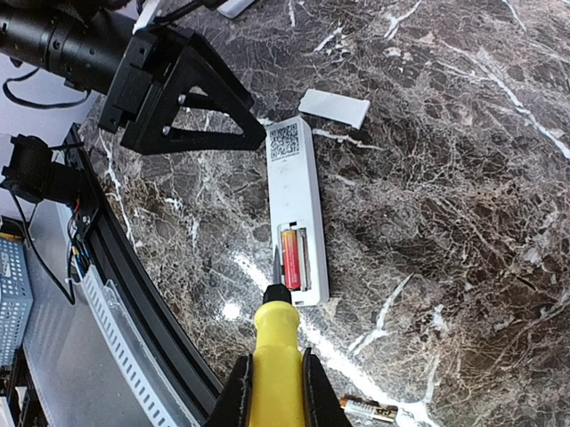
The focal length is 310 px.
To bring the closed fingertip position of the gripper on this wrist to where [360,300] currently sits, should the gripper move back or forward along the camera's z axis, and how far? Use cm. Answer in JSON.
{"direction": "forward", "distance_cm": 11.4}

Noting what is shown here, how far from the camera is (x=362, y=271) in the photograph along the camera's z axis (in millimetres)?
212

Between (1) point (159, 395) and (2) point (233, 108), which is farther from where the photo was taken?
(1) point (159, 395)

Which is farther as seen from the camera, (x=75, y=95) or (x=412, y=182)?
(x=75, y=95)

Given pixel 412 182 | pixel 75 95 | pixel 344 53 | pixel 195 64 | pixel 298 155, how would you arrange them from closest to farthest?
1. pixel 195 64
2. pixel 412 182
3. pixel 298 155
4. pixel 344 53
5. pixel 75 95

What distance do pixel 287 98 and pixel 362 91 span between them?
0.073 meters

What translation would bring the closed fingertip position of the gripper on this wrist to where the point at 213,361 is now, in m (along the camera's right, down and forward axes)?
(-0.059, 0.084, 0.161)

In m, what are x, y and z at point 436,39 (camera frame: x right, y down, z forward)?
(0.142, -0.155, 0.215)

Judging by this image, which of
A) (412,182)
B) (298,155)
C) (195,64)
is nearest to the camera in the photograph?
(195,64)

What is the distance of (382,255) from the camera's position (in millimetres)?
207

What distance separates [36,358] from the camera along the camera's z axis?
1.480ft

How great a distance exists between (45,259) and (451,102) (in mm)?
677

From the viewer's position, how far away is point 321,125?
253 mm

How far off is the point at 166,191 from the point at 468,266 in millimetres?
303

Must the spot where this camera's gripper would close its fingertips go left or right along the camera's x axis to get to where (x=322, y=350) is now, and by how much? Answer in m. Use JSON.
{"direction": "right", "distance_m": 0.034}

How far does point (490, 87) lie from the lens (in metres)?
0.187

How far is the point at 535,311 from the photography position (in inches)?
5.71

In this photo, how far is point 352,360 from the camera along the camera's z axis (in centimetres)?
20.0

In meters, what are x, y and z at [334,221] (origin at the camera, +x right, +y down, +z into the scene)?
(0.044, 0.005, 0.230)

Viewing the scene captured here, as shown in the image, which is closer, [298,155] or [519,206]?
[519,206]

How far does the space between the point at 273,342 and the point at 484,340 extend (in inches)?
6.21

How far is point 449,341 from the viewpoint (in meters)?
0.171

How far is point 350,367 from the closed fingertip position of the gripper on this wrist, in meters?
0.133

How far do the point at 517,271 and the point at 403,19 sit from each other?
24.1cm

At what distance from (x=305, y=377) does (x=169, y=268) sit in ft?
0.846

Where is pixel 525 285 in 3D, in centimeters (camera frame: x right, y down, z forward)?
(16.7, 4.8, 15.3)

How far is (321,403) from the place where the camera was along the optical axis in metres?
0.064
